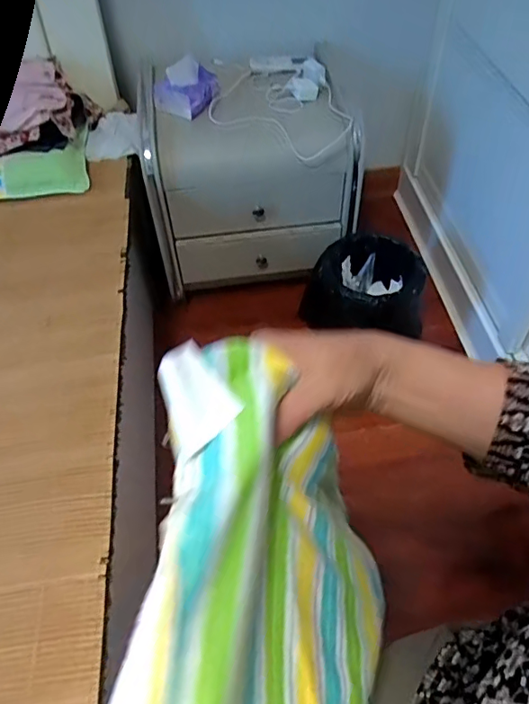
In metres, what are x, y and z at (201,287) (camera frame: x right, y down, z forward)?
(-0.163, -0.167, 1.391)

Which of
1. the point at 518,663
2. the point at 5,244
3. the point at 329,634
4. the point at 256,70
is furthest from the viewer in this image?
the point at 256,70

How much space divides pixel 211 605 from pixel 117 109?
48.53 inches

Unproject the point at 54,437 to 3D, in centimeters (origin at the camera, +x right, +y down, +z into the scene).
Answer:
(-29.1, 11.8, 75.0)

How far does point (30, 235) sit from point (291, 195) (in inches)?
22.33

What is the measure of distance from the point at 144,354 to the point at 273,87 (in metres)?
0.72

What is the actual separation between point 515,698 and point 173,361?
0.23 meters

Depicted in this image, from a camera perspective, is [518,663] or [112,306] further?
[112,306]

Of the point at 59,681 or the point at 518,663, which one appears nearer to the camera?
the point at 518,663

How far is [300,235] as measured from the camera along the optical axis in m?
1.32

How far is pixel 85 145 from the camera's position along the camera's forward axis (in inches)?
46.13

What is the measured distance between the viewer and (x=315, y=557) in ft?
1.09

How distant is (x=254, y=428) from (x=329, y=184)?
41.22 inches

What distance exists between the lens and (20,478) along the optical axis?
711mm

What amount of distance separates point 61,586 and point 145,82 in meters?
1.03

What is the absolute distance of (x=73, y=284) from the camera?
0.93 metres

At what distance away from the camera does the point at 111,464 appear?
71.6 cm

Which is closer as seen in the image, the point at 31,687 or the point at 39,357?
the point at 31,687

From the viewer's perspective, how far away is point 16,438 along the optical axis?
0.75 meters

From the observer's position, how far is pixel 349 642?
338 mm

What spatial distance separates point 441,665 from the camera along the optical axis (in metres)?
0.41

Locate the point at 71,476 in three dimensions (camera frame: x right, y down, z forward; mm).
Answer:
(-254, 164, 711)

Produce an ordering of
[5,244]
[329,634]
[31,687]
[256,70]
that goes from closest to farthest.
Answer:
[329,634] → [31,687] → [5,244] → [256,70]
